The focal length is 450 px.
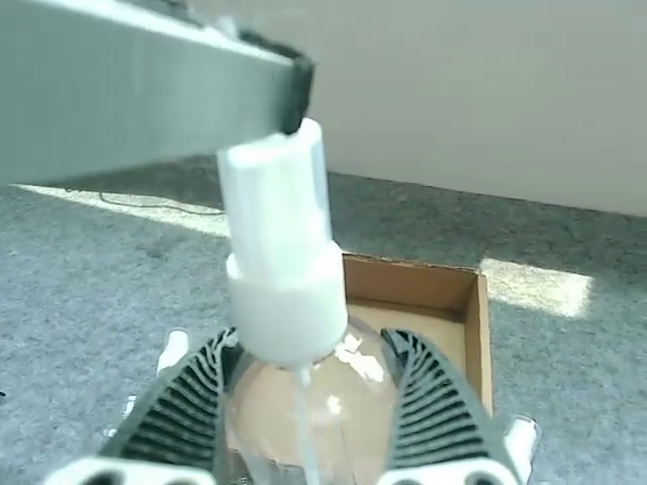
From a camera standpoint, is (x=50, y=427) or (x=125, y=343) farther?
(x=125, y=343)

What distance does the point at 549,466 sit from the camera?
0.255 m

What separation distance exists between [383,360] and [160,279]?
12.65 inches

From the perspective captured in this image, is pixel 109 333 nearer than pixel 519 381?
No

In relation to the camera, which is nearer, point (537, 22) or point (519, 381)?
point (519, 381)

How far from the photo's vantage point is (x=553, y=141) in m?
0.415

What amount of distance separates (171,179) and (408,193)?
263 millimetres

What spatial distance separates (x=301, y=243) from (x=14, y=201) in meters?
0.519

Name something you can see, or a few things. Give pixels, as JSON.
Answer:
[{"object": "clear bottle", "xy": [304, 409]}]

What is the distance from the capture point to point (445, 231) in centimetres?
42.1

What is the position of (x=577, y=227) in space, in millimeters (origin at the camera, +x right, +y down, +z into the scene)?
(222, -14, 418)

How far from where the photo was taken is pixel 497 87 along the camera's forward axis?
0.403 metres

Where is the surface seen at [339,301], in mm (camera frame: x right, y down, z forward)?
(1, 13, 99)

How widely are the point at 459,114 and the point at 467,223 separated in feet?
0.337

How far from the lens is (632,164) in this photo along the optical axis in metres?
0.403

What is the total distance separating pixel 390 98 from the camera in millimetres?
440

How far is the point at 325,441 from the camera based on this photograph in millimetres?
94

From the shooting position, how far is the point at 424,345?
106 mm
